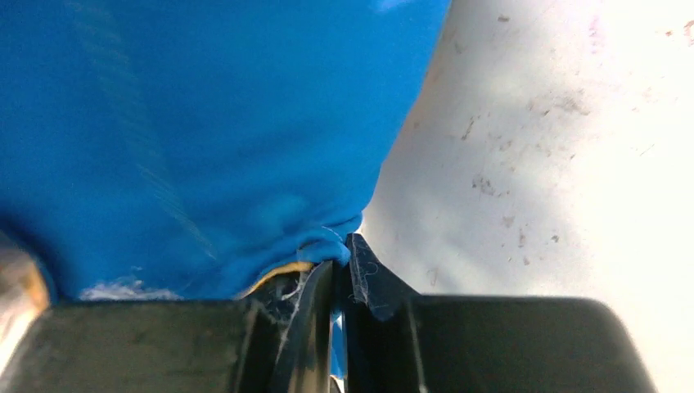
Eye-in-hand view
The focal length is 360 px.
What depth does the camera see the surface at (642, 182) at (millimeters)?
186 millimeters
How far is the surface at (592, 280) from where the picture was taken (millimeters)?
193 millimeters
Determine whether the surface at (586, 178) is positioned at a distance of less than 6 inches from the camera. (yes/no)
No
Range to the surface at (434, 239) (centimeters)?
28.7 centimeters
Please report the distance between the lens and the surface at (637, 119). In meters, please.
0.194 meters
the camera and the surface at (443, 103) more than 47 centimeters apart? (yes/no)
No
